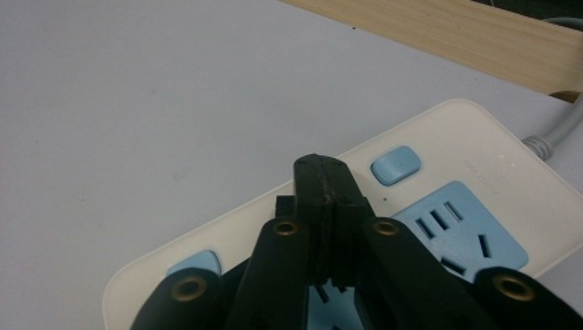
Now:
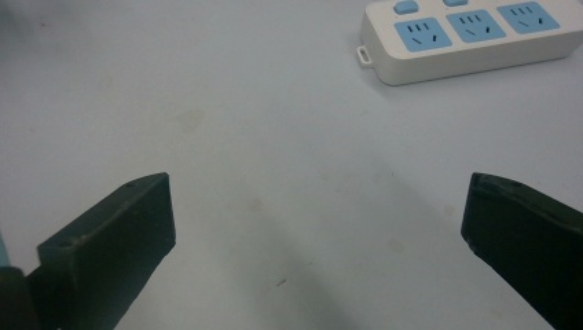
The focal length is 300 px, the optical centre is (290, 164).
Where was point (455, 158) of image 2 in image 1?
out of view
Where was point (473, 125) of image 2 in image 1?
out of view
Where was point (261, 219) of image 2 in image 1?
out of view
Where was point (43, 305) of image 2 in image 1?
on the gripper
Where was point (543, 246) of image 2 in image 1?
on the gripper
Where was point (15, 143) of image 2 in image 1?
out of view
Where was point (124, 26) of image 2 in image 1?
out of view
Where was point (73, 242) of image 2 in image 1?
on the gripper
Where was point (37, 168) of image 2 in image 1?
out of view
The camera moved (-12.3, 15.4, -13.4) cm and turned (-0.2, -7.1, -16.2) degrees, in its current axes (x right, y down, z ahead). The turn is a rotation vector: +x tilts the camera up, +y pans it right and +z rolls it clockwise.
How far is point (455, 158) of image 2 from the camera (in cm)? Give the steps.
Match in image 1: out of view, so can't triangulate
Depth by eye ≈ 20.3 cm
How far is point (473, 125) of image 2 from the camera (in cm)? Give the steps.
Match in image 1: out of view, so can't triangulate
Depth by eye ≈ 21.6 cm
